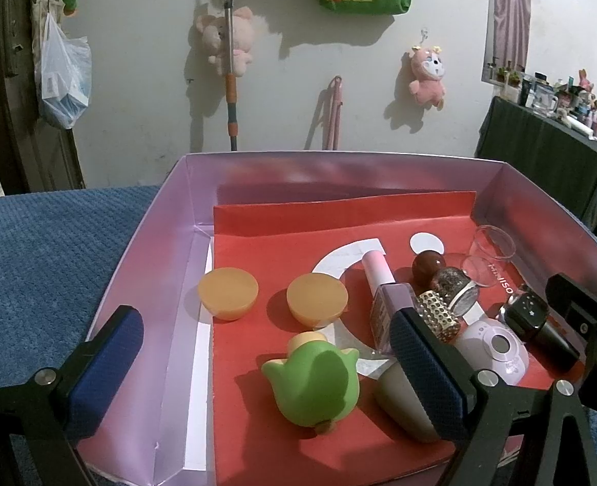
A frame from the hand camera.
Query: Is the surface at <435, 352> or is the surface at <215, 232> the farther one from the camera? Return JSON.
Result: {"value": "surface at <215, 232>"}
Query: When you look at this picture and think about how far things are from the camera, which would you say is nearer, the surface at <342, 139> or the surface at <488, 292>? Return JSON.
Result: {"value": "surface at <488, 292>"}
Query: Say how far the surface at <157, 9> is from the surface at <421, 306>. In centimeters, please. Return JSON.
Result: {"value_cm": 118.5}
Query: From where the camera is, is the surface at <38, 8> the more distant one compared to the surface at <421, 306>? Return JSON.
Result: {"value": true}
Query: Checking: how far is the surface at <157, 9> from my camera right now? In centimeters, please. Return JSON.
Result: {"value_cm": 79.8}
